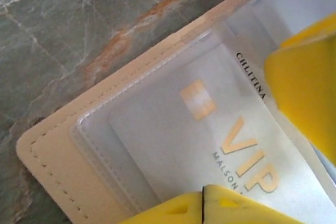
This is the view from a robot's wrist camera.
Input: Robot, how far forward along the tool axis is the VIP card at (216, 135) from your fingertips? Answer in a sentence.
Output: Looking down the gripper's axis, the fingertips are behind the VIP card at (216, 135) by 0.7 in.
